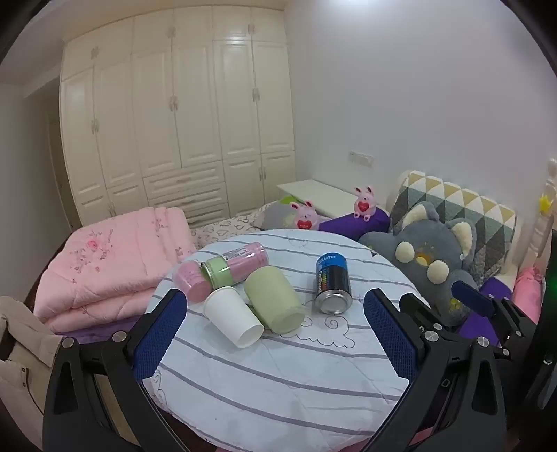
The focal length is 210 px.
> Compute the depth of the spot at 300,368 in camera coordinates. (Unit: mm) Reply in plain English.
The estimated depth of the spot at 300,368 from the camera is 256mm.
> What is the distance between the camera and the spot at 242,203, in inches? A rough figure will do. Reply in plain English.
The distance between the lens and the spot at 242,203 is 86in.
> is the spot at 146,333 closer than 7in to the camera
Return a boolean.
true
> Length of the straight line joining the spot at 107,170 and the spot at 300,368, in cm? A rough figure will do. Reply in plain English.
The vector from the spot at 107,170 to the spot at 300,368 has a length of 208cm.
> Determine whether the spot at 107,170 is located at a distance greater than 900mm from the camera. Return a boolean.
true
